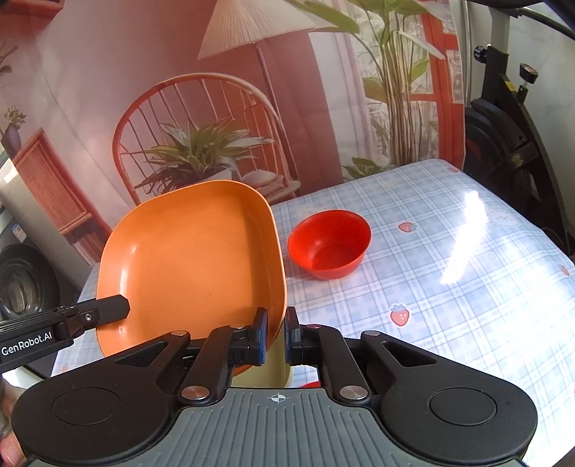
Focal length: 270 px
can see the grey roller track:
no
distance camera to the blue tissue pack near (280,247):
not visible
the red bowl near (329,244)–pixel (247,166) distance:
12.3 inches
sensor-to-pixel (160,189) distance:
24.3 inches
